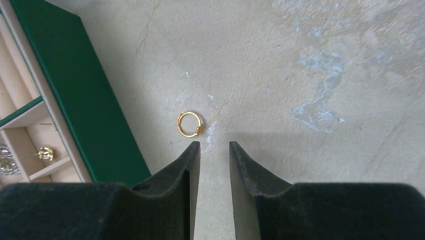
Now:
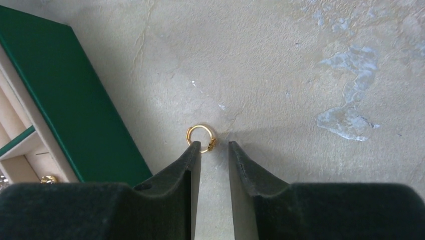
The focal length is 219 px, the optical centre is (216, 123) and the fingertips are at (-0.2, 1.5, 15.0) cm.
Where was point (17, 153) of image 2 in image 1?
[19, 124]
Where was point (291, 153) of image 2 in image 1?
[269, 141]
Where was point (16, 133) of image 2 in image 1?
[22, 102]
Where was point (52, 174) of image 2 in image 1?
[50, 146]
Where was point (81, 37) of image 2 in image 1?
[88, 26]
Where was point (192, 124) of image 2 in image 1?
[183, 111]
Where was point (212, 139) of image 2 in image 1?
[200, 125]
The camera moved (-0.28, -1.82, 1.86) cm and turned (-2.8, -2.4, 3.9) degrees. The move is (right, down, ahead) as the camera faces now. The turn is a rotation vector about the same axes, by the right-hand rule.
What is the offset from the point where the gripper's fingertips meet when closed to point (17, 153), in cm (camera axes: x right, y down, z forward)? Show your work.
In image 1: (19, 124)
Lens distortion: small
Corrected for the turn = (19, 124) rotated by (2.8, 2.4, -3.9) degrees = (35, 126)
Parallax in y = 126 - 153 = -27 px
Pixels from centre = 126 - 123 = 3 px
Depth = (focal length * move down - pixels from centre * move ahead) / parallax = (219 * (-1.82) - 3 * 1.86) / (-27) = (-398.58 - 5.58) / (-27) = -404.16 / (-27) = 15.0 cm
Right of the camera ≈ -13.9 cm
Down from the camera ≈ 2.1 cm
Offset = (right, down, depth) - fingertips = (-13.9, 2.1, 15.0) - (-0.2, 1.5, 15.0) = (-13.7, 0.6, 0.0) cm
Between the fingers? no
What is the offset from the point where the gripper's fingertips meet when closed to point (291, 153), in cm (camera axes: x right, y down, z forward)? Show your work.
In image 1: (269, 141)
Lens distortion: small
Corrected for the turn = (269, 141) rotated by (2.8, 2.4, -3.9) degrees = (279, 126)
Parallax in y = 126 - 153 = -27 px
Pixels from centre = 126 - 123 = 3 px
Depth = (focal length * move down - pixels from centre * move ahead) / parallax = (219 * (-1.82) - 3 * 1.86) / (-27) = (-398.58 - 5.58) / (-27) = -404.16 / (-27) = 15.0 cm
Right of the camera = (x - centre x) * depth / focal length = (291 - 216) * 15.0 / 219 = 5.1 cm
Down from the camera = (y - centre y) * depth / focal length = (153 - 123) * 15.0 / 219 = 2.1 cm
Offset = (right, down, depth) - fingertips = (5.1, 2.1, 15.0) - (-0.2, 1.5, 15.0) = (5.3, 0.6, 0.0) cm
Between the fingers? no
